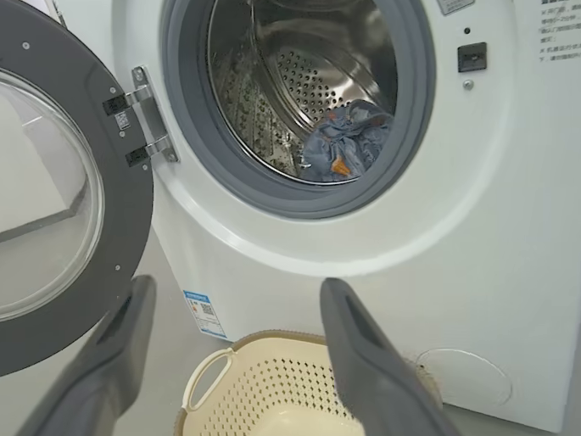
What's the distance to the surface at (541, 433) from the camera position, in cm?
Answer: ~54.4 cm
How much distance separates the camera from the surface at (547, 27), in cm?
Answer: ~31.8 cm
depth from camera for the surface at (554, 96)
Use cm.
Answer: ~34.1 cm
Camera distance of the surface at (212, 184), in cm?
Answer: ~58.0 cm
Who is nearer to the camera, the surface at (422, 69) or the surface at (155, 136)?
Answer: the surface at (422, 69)
